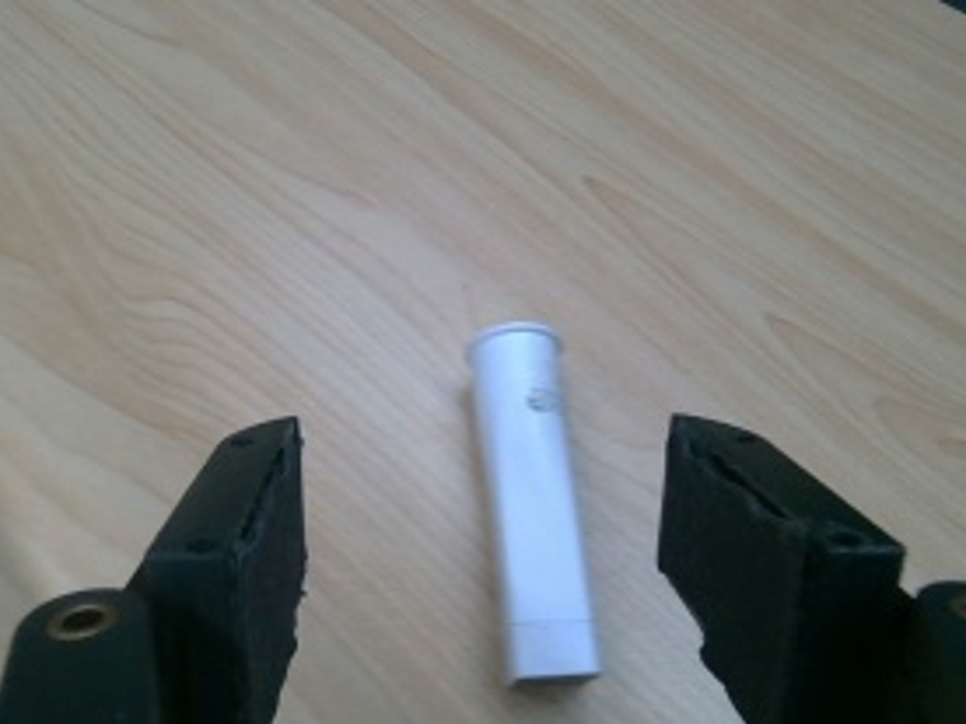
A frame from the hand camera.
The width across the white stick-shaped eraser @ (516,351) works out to 19 mm.
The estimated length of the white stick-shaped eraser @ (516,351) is 88 mm.
